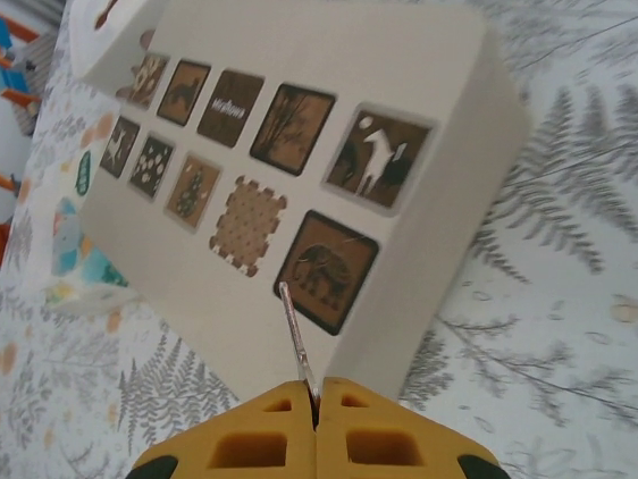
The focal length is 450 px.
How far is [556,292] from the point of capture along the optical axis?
201 mm

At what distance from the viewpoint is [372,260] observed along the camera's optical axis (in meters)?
0.163

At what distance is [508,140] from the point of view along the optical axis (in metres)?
0.206

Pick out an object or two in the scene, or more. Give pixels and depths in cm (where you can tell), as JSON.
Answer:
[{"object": "thin silver metal key", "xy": [295, 332]}, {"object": "elephant tile", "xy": [328, 269], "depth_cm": 17.4}]

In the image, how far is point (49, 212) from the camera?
396mm

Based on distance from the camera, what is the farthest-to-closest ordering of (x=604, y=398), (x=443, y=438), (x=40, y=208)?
(x=40, y=208) → (x=604, y=398) → (x=443, y=438)

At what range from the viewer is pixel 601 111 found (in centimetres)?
20.6

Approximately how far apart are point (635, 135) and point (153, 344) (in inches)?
13.88

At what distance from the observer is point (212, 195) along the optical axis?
0.749 ft

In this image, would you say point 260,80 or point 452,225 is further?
point 260,80

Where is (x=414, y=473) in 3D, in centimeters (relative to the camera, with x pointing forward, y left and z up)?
(6.0, -1.3, -3.2)

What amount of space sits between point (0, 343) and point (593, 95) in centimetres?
67.7

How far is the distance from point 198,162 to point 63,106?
0.501m

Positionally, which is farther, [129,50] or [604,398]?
[129,50]

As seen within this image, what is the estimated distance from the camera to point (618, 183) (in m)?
0.196

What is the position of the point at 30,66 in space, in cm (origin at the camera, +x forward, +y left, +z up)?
(74.0, 48.6, 29.1)

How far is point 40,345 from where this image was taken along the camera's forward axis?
49.7cm

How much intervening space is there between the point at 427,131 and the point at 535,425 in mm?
136
